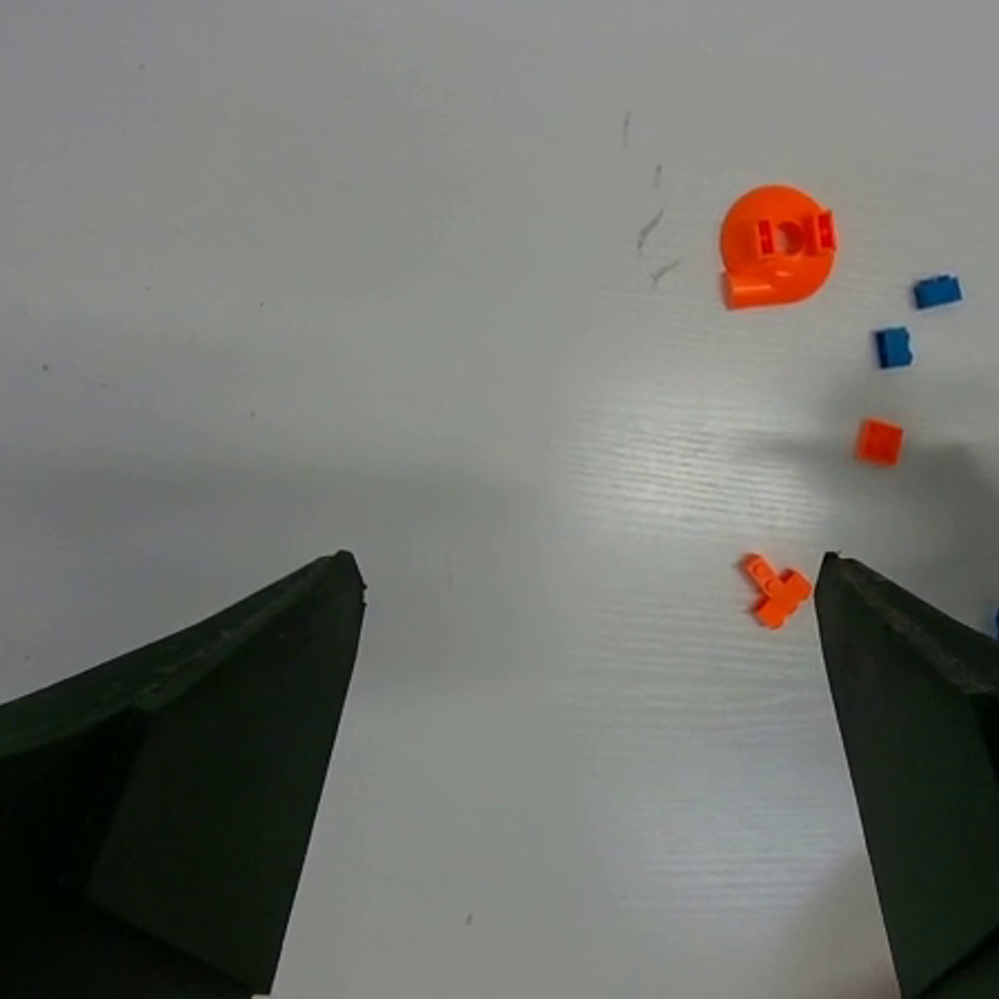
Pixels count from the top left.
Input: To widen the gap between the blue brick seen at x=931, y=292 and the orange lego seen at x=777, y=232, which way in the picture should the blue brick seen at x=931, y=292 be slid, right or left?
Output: right
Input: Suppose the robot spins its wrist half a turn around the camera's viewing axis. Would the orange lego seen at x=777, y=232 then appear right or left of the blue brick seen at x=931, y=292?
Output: right
